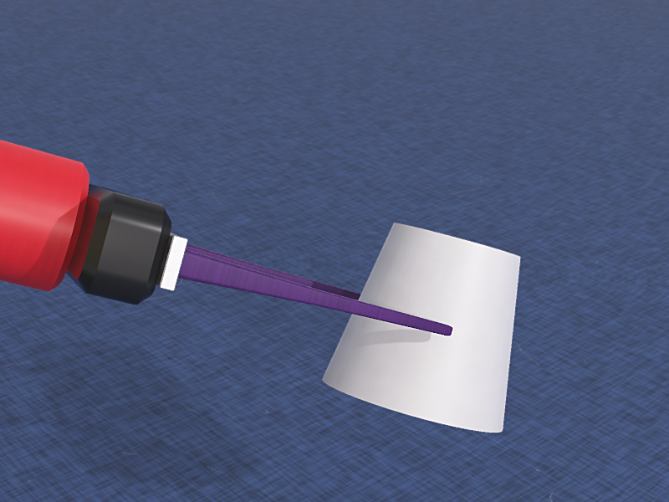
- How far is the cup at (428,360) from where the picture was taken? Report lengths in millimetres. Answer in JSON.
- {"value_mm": 496}
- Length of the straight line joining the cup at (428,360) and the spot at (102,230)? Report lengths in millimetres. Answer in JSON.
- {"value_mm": 157}
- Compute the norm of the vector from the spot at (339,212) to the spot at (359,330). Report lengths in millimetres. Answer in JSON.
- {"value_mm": 548}
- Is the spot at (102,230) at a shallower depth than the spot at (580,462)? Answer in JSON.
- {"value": true}
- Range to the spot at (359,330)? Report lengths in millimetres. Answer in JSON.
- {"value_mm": 515}
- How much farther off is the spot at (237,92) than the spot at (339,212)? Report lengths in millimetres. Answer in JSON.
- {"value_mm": 318}
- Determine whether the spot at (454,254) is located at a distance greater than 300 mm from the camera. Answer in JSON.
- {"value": true}
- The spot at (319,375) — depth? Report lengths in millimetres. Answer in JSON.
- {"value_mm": 797}
